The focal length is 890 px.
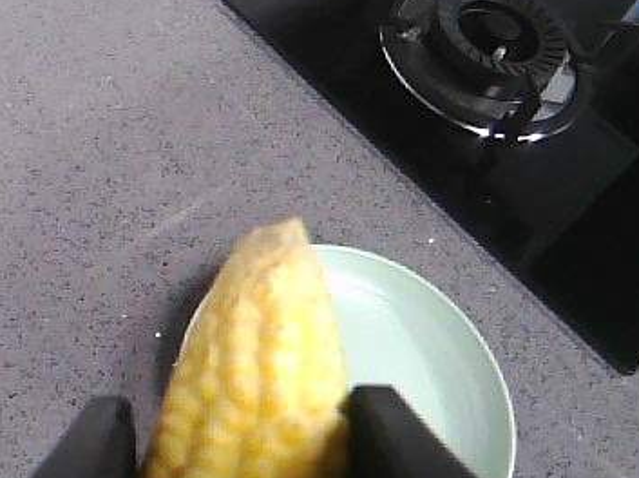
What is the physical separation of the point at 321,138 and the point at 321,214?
6.8cm

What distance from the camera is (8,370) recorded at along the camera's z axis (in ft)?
1.576

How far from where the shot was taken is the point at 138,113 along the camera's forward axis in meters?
0.609

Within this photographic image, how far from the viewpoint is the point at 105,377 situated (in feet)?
1.628

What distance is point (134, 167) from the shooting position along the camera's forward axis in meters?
0.583

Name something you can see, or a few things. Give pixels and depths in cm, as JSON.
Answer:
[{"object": "empty pale-green plate", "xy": [431, 375], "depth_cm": 55.6}]

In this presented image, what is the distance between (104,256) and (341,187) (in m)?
0.178

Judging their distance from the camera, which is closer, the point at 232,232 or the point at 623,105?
the point at 232,232

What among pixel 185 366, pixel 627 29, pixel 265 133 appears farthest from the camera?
pixel 627 29

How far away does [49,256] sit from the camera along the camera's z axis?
0.527 meters

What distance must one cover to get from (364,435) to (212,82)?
0.568 metres

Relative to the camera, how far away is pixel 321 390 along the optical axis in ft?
0.355

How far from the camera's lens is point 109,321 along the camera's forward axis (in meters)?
0.516

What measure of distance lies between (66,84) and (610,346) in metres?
0.407

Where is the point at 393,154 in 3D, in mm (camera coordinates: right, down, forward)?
(54, -61, 657)

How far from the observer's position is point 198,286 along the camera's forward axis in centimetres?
54.4

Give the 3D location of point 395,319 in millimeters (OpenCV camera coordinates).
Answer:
(48, 50, 570)

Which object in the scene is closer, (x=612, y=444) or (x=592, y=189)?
(x=612, y=444)
